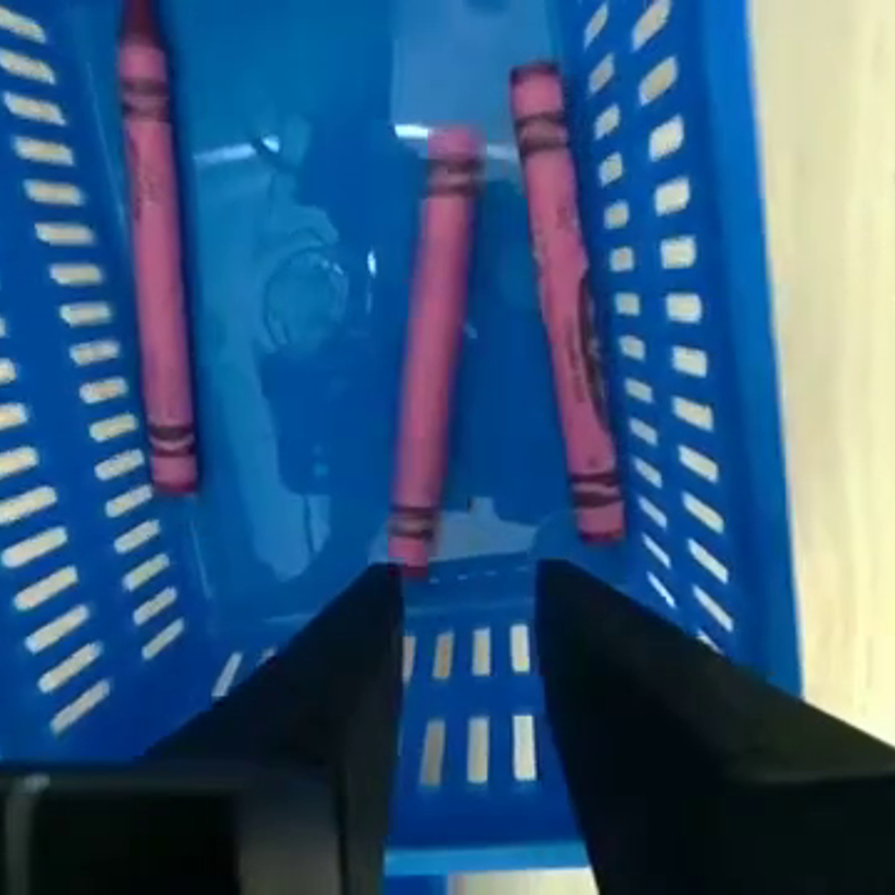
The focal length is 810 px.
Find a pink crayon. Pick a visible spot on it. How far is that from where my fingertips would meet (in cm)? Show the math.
Where the fingertips would meet: at (481, 591), depth ≈ 10.9 cm
Pink crayon: at (538, 85), depth ≈ 13.1 cm
Forward = object depth - fingertip depth = 13.1 - 10.9 = 2.2 cm
Right of the fingertips ≈ 1.1 cm
Down from the fingertips ≈ -7.8 cm
Total distance = sqrt(forward^2 + right^2 + down^2) = sqrt(2.2^2 + 1.1^2 + (-7.8)^2) = 8.2 cm
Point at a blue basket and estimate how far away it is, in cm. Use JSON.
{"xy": [118, 595], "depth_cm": 14.3}
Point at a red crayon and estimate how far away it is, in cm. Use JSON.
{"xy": [145, 73], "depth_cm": 13.8}
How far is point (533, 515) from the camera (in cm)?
15.2
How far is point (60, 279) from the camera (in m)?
0.137
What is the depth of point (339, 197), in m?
0.145
